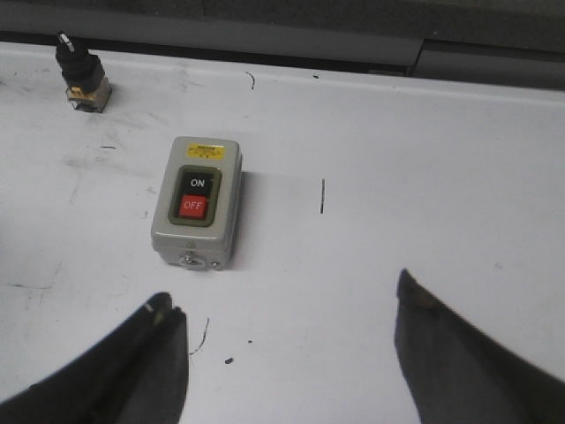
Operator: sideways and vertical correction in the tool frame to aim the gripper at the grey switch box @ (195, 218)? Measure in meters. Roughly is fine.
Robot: Left 0.07 meters / down 0.05 meters
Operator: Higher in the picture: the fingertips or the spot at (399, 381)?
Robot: The fingertips
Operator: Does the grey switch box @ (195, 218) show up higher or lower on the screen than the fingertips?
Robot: Higher
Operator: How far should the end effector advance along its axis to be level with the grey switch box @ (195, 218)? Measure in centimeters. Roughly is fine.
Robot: 19 centimeters
